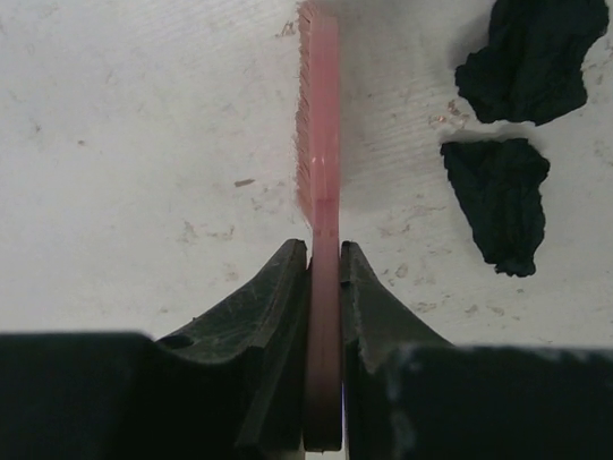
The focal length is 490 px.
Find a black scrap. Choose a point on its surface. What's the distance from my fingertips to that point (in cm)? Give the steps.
Where the fingertips would meet: pixel (324, 250), depth ≈ 14.9 cm
Black scrap: pixel (519, 83), depth ≈ 23.5 cm
Ahead = object depth − fingertip depth = 23.5 − 14.9 = 8.6 cm
Right of the fingertips ≈ 9.1 cm
Down from the fingertips ≈ -7.0 cm
Straight-line distance = √(ahead² + right² + down²) = √(8.6² + 9.1² + (-7.0)²) = 14.3 cm
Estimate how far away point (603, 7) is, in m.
0.220
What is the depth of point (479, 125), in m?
0.261
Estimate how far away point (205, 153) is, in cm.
28.3
